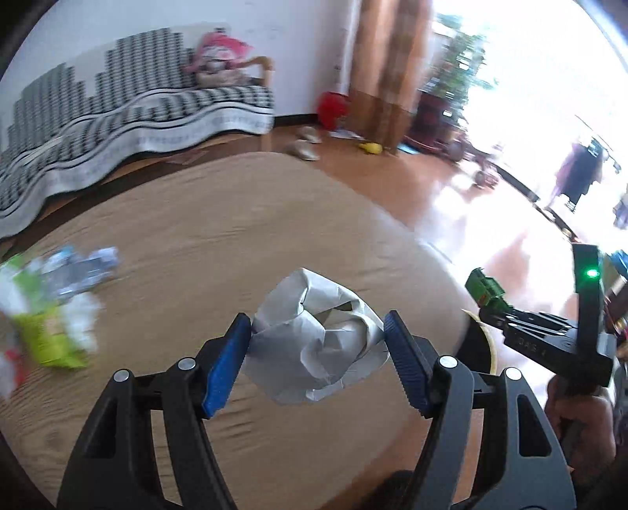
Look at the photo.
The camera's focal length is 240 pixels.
A string stretched from the black-and-white cover at pixel (x=130, y=114) to the crumpled white paper ball at pixel (x=314, y=345) would measure 42.9 inches.
In terms of distance to the camera, between the crumpled white paper ball at pixel (x=314, y=345) and the black-and-white cover at pixel (x=130, y=114) the larger belongs to the black-and-white cover.
The camera is separated from the spot at pixel (x=227, y=104) by 32.4 inches.
In this image, the depth of the spot at pixel (x=448, y=99) is roughly 65.5 inches.
The real-world distance between the spot at pixel (x=237, y=288) and the spot at pixel (x=356, y=276) is approximately 5.6 inches.
